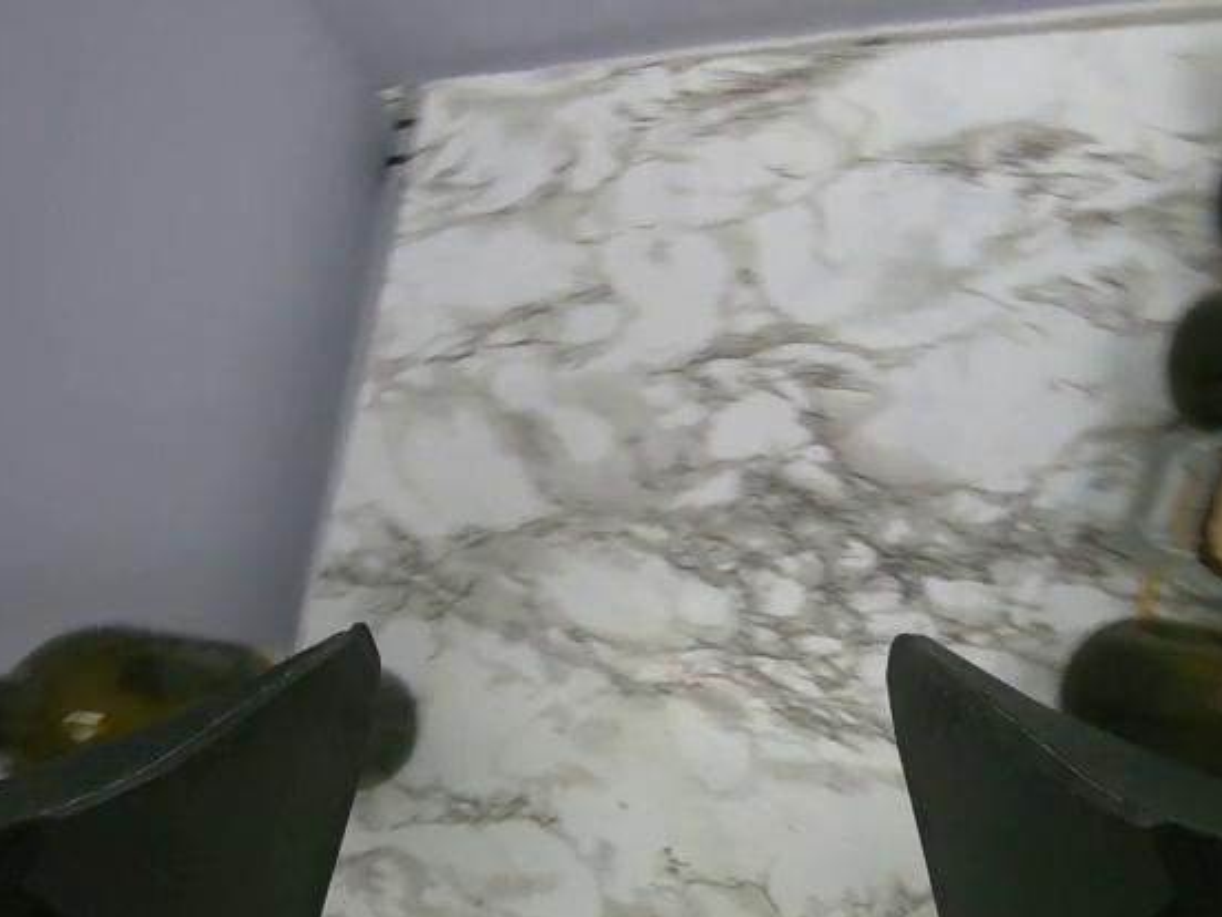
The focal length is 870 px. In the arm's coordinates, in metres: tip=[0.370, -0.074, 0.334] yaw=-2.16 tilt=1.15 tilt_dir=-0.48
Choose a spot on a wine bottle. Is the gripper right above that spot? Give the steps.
Wine bottle: at (111, 687)
Spot straight below the gripper: (802, 736)
Gap right in the picture ≈ -0.238 m
Gap up in the picture ≈ 0.011 m
Picture right, in the arm's axes = (cos(yaw), sin(yaw)) = (cos(-2.16), sin(-2.16)) = (-0.556, -0.831)
Picture up, in the arm's axes = (-sin(yaw), cos(yaw)) = (0.831, -0.556)
Move = gap right × picture right + gap up × picture up = -0.238 × (-0.556, -0.831) + 0.011 × (0.831, -0.556) = (0.141, 0.192) m
Goal = tip + move = (0.370, -0.074) + (0.141, 0.192) = (0.511, 0.118) m
Distance to move = √(0.141² + 0.192²) = 0.238 m
Lined up (within 0.02 m)? 0.238 ≥ 0.02, so no
